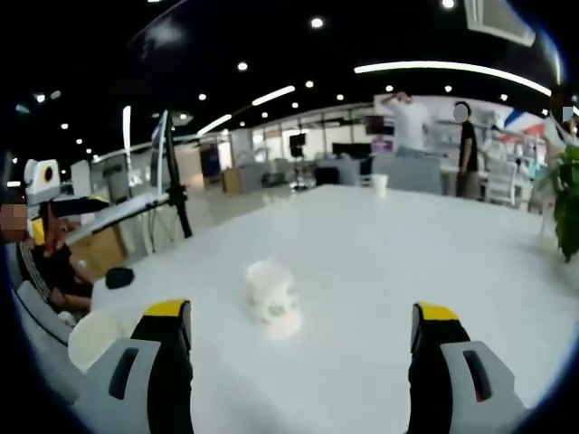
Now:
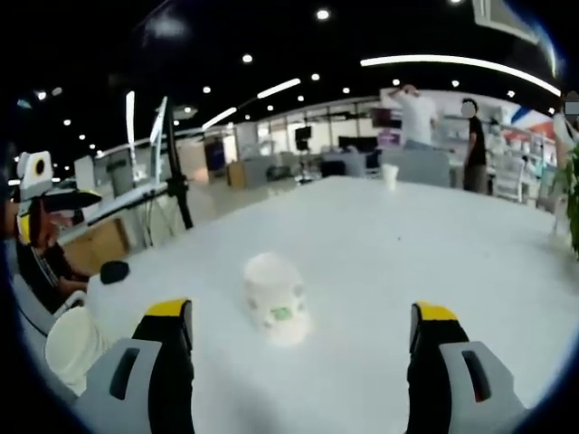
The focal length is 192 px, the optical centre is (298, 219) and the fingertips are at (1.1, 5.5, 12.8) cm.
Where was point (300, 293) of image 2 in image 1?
[296, 297]
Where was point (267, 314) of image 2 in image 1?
[266, 316]
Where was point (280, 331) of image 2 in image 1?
[278, 333]
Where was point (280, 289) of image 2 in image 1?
[277, 294]
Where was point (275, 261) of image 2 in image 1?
[272, 267]
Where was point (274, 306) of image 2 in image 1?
[273, 309]
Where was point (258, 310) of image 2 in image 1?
[258, 313]
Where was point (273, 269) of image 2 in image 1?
[270, 275]
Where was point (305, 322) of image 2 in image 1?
[301, 324]
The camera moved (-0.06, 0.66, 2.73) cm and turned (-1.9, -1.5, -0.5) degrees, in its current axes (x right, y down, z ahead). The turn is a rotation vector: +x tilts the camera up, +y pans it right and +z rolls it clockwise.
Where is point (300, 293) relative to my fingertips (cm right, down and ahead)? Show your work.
Same point in image 1: (296, 297)
Lens distortion: small
Without the rotation = (296, 297) rotated by (1.9, 1.5, 0.5) degrees = (300, 290)
Disparity in y = 290 - 293 = -3 px, too small to triangulate
Estimated depth ~ 17.1 cm
Right of the camera ~ 0.1 cm
Down from the camera ~ 6.9 cm
Offset = (right, down, depth) - fingertips = (0.1, 6.9, 17.1) - (1.1, 5.5, 12.8) = (-1.0, 1.4, 4.3) cm
If I closed now, would that point be between the fingertips? no
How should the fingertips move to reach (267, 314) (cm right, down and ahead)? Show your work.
Same point in image 1: (266, 316)
Lens distortion: small
Without the rotation = (266, 316) rotated by (1.9, 1.5, 0.5) degrees = (271, 308)
Disparity in y = 308 - 314 = -6 px, too small to triangulate
Estimated depth ~ 16.1 cm
Right of the camera ~ -2.9 cm
Down from the camera ~ 8.8 cm
Offset = (right, down, depth) - fingertips = (-2.9, 8.8, 16.1) - (1.1, 5.5, 12.8) = (-4.0, 3.3, 3.3) cm
If I closed now, would that point be between the fingertips? no
